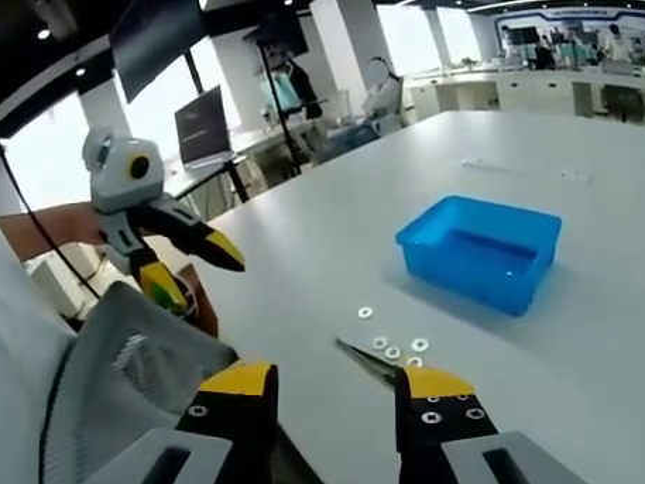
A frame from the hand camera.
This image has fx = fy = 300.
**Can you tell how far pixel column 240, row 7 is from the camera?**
3.19 meters

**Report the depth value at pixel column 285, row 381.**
0.27 meters

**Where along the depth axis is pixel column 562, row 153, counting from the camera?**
0.49 meters

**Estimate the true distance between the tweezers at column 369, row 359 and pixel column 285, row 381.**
0.08 meters

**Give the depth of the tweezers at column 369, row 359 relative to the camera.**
0.26 meters

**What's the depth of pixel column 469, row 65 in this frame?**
4.15 meters

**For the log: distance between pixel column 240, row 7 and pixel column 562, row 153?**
4.50 meters

